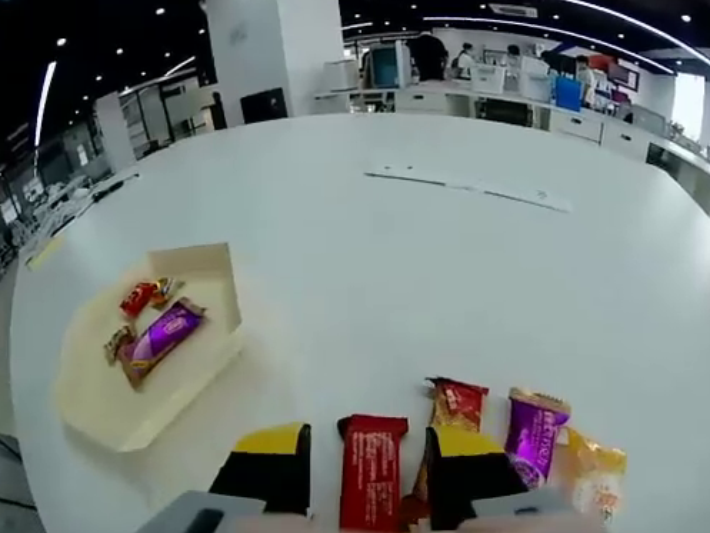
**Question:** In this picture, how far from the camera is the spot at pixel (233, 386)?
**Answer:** About 17.1 cm

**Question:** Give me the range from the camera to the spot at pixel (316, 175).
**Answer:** About 46.2 cm

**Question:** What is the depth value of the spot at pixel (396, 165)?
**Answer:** About 46.1 cm

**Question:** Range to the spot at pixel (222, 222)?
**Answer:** About 37.4 cm

